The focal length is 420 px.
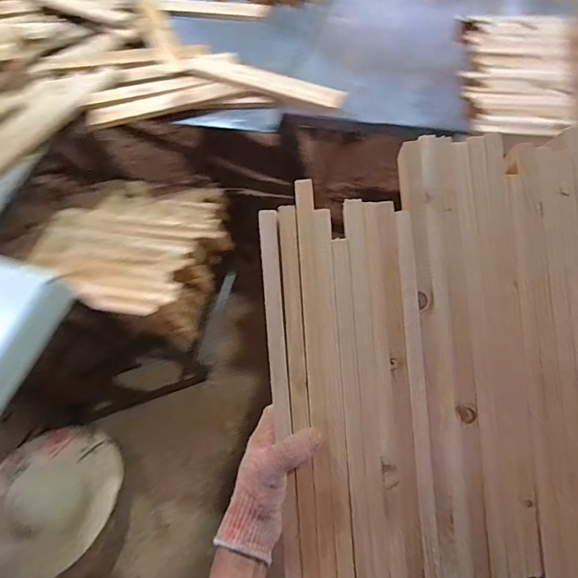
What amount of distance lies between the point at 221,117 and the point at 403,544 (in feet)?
3.822

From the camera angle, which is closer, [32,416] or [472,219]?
[472,219]

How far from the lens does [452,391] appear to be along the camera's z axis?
464 mm

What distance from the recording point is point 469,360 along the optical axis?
0.461 metres

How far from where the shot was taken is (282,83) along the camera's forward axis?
3.893 ft

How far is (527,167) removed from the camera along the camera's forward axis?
1.478 ft

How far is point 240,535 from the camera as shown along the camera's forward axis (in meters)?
0.449

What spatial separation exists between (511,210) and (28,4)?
5.751ft

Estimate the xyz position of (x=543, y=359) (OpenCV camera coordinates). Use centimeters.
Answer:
(28.9, 8.0, 45.0)

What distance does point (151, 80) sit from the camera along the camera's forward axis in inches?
52.23

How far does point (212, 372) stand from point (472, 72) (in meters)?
1.320

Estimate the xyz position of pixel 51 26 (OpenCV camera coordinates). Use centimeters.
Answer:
(-75.9, -85.6, 142.6)

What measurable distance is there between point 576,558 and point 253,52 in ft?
4.915

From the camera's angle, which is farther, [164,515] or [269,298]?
[164,515]

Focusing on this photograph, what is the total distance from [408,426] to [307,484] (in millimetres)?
129

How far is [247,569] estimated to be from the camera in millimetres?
444

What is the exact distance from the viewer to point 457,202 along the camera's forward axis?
0.462 meters

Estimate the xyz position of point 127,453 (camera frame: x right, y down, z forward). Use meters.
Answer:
(-0.514, 0.533, 1.492)

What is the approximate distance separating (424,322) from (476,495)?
200 mm

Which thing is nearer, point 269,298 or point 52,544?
point 269,298

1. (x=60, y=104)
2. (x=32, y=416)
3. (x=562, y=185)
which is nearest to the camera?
(x=562, y=185)

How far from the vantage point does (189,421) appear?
153.4cm

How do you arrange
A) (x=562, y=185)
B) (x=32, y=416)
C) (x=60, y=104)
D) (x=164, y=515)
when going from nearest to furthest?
(x=562, y=185)
(x=60, y=104)
(x=164, y=515)
(x=32, y=416)
